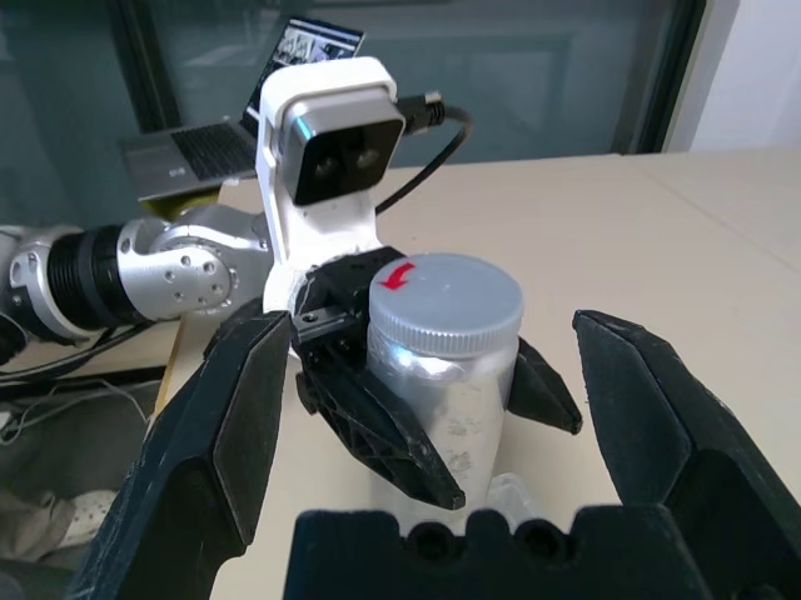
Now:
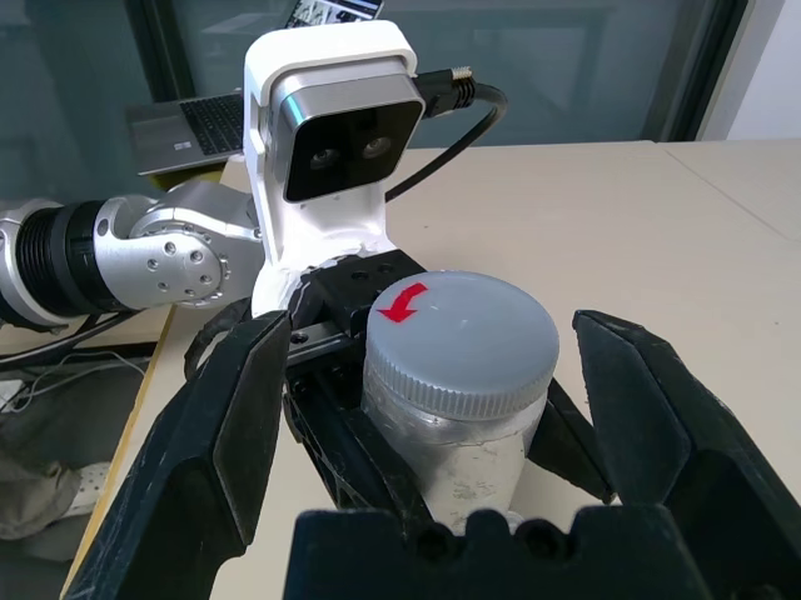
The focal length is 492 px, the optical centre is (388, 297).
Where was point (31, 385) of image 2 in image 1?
[21, 417]
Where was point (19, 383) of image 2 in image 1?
[7, 415]
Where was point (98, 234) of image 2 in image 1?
[121, 252]
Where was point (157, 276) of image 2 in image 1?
[173, 287]
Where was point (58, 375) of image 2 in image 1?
[47, 406]
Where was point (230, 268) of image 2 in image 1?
[238, 277]
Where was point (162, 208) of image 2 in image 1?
[177, 226]
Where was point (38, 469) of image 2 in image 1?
[31, 499]
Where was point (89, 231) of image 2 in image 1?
[112, 250]
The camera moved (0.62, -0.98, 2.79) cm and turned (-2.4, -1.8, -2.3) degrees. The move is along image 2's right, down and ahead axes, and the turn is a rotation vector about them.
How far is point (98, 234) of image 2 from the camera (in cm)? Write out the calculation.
In image 1: (121, 252)
Lens distortion: small
Without the rotation = (121, 252) rotated by (2.4, 1.8, 2.3) degrees = (142, 222)
Parallax in x = 142 - 98 = 44 px
Pixels from centre = 142 - 388 = -246 px
Depth = (focal length * move right - pixels from centre * move ahead) / parallax = (492 * 0.62 - (-246) * 2.79) / 44 = (305.04 - (-686.34)) / 44 = 991.38 / 44 = 22.5 cm
